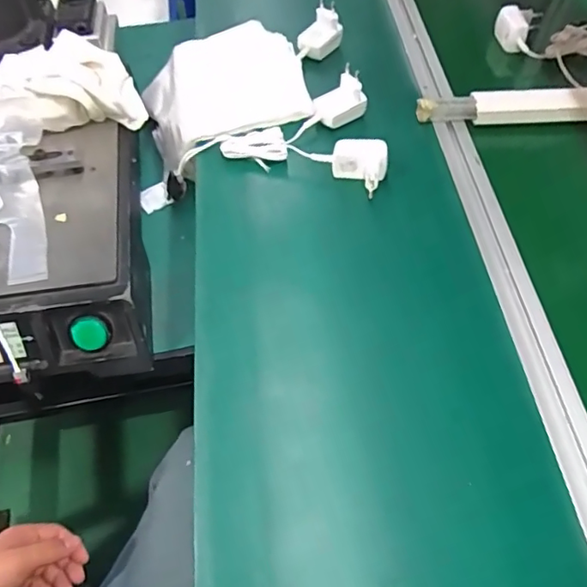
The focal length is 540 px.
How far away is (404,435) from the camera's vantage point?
0.607 metres

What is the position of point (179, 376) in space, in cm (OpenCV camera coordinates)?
(-23.2, 17.0, 109.2)

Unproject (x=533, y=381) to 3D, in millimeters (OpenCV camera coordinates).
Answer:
(220, 81, 489)

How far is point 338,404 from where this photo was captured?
23.91 inches

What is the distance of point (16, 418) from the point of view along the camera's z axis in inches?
43.98

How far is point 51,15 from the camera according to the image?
805 mm

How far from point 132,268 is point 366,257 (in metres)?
0.260

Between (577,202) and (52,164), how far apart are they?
0.688 m

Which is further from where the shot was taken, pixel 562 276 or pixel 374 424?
pixel 562 276

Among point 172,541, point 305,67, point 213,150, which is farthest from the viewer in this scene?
point 305,67

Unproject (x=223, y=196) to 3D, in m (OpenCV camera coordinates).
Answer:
(-0.083, -0.114, 0.649)

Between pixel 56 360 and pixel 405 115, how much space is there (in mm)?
505

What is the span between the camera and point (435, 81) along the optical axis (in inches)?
32.41

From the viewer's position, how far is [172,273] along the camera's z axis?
2.240 feet

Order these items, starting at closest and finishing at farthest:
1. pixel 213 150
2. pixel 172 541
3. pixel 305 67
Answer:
pixel 172 541 < pixel 213 150 < pixel 305 67

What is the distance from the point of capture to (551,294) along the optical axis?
0.834 meters

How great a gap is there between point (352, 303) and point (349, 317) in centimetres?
1.7

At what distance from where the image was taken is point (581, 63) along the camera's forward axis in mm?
816

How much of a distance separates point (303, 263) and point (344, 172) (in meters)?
0.114

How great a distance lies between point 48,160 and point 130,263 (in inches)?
6.64

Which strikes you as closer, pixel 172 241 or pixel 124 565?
pixel 124 565

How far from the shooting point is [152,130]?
2.553 feet

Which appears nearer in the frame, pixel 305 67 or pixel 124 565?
pixel 124 565
